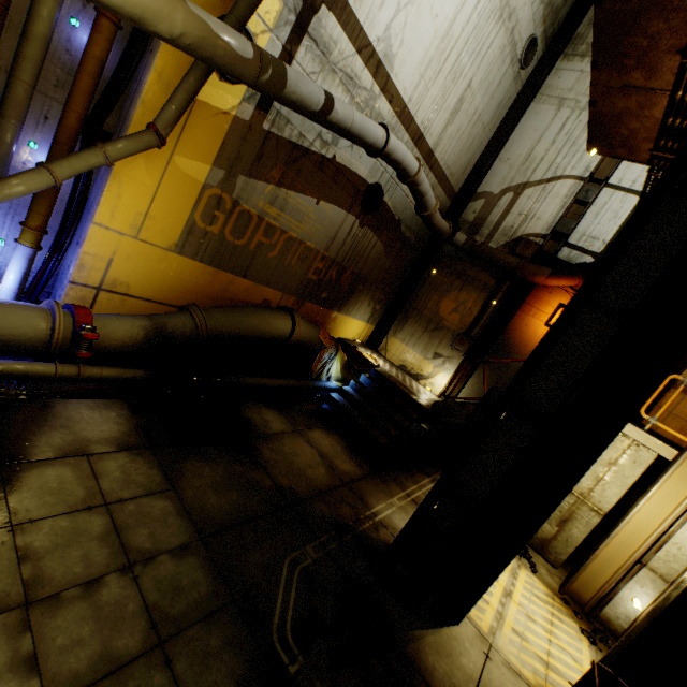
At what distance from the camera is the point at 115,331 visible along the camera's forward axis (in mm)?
5328

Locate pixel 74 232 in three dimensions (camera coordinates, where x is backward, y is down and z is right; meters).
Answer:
(-5.61, -1.82, -4.39)

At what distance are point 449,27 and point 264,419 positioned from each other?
9822 millimetres

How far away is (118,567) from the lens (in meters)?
3.19

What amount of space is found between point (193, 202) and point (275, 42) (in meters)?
2.98

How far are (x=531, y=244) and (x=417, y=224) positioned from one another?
3.55 meters

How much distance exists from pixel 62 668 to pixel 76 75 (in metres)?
6.37

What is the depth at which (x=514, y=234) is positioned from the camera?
1098 cm

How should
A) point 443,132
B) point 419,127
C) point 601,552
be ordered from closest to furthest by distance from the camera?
1. point 601,552
2. point 419,127
3. point 443,132

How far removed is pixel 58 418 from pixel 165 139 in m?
4.17

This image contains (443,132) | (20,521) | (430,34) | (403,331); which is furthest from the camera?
(403,331)

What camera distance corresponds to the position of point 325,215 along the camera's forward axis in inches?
335

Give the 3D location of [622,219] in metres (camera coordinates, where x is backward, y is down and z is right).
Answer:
(-9.49, -3.43, 7.70)

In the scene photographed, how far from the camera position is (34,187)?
431cm

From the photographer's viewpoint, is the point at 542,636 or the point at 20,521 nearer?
the point at 20,521

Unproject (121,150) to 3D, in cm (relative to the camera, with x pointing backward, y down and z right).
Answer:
(-483, -271, -312)

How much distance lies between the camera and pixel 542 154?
35.6 ft

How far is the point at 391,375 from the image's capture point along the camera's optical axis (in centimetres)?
1072

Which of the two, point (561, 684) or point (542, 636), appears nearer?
point (561, 684)

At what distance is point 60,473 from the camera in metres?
3.68

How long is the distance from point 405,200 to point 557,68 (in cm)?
672

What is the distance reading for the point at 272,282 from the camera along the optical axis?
849cm

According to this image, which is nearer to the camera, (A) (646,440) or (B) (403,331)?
(A) (646,440)
